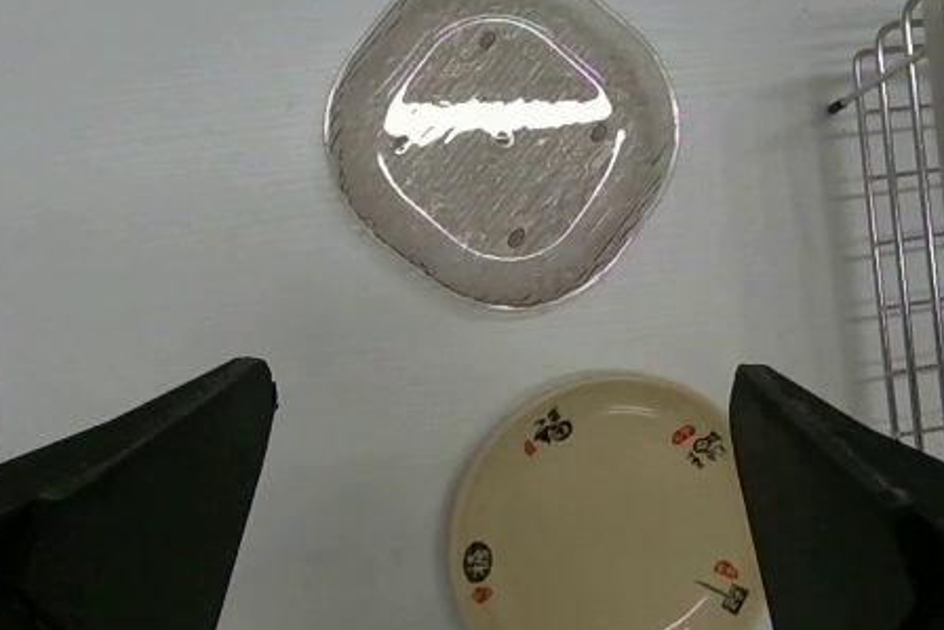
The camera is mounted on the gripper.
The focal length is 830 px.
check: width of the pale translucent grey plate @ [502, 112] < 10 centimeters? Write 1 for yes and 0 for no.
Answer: 0
